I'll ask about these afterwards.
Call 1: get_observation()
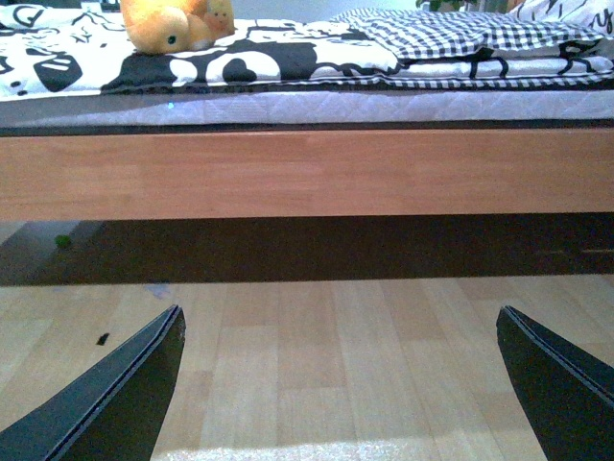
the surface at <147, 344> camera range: 8.2cm
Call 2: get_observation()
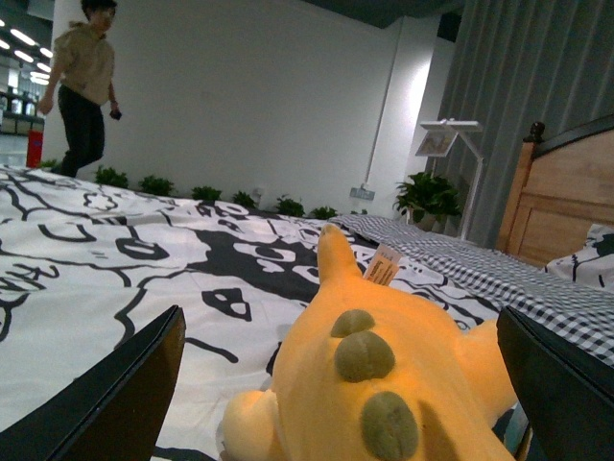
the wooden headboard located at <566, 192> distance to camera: 159.8cm
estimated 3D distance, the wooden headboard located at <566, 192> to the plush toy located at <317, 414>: 183.2cm
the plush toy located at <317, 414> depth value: 15.0cm
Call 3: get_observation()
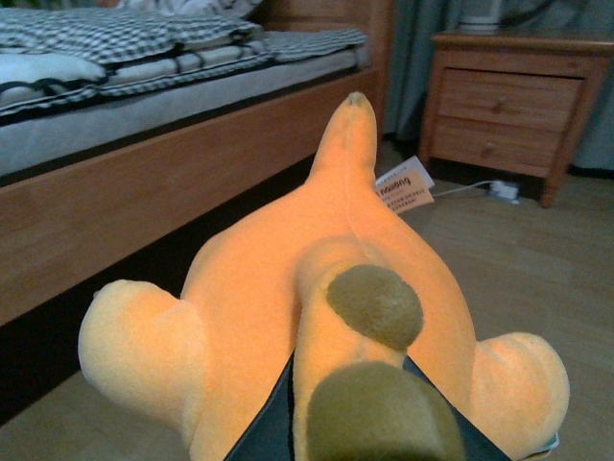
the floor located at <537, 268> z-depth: 105.3cm
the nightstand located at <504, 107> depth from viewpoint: 141.0cm
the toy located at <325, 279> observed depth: 7.8cm
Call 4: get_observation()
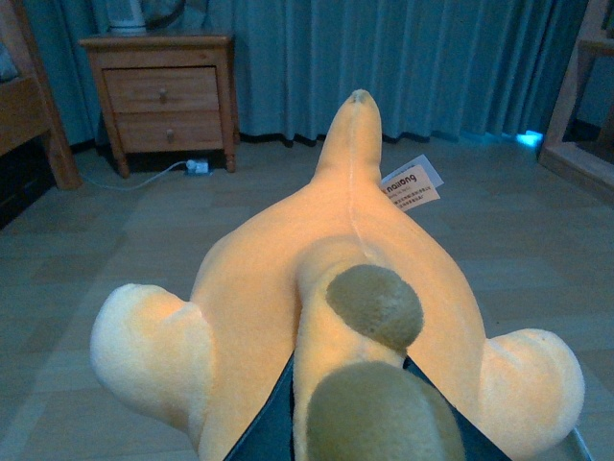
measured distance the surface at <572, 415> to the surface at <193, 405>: 13.8cm
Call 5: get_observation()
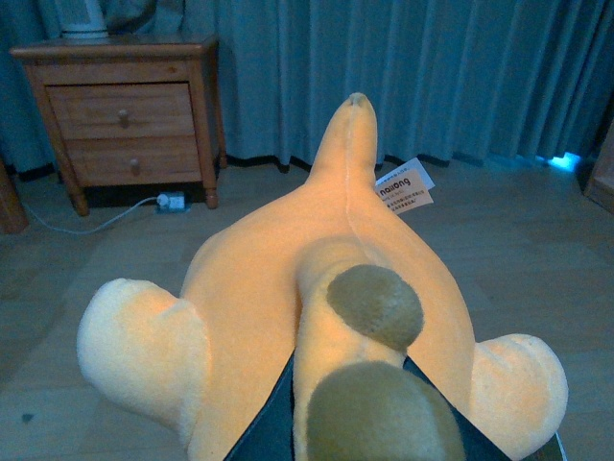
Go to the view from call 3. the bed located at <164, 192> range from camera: 64.5cm
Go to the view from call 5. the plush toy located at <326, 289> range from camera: 7.9cm
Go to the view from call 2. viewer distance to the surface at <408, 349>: 15.8cm
